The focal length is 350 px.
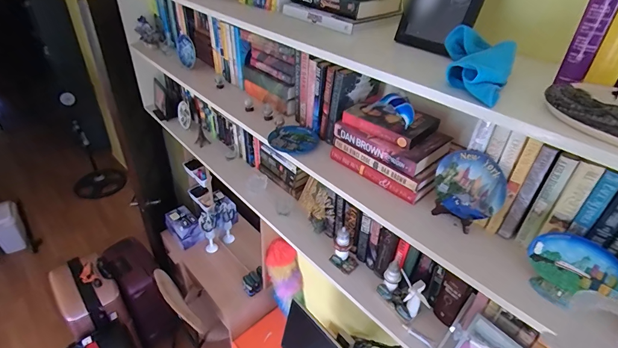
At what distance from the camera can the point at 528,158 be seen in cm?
61.6

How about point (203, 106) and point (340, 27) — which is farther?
point (203, 106)

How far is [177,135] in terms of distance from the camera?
1549 mm

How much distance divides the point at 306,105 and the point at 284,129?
92 millimetres

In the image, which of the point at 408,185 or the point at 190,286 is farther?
the point at 190,286

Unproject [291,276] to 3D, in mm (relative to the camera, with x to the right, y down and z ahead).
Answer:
(-87, 516, 1773)

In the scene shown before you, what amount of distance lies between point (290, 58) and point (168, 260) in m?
1.603

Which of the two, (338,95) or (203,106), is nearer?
(338,95)

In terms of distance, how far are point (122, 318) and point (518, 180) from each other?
1.846 meters

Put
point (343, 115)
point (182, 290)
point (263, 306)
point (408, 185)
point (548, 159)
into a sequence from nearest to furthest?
point (548, 159), point (408, 185), point (343, 115), point (263, 306), point (182, 290)

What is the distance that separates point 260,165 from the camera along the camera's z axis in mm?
1301

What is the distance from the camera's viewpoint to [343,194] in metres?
0.958

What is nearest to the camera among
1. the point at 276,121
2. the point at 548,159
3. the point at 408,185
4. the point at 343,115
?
the point at 548,159

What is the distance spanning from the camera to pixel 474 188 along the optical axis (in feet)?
2.269

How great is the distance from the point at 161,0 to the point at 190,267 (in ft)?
4.373

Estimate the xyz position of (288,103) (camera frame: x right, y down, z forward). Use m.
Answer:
(-0.062, -0.214, 1.069)

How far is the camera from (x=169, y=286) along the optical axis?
5.232 ft

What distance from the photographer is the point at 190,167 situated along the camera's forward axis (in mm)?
1877

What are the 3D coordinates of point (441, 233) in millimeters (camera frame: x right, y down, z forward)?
(307, 137, 811)

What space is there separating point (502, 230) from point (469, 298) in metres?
0.184

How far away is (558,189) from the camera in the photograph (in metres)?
0.604

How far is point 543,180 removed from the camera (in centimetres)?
62.1

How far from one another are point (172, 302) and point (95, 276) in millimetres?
443
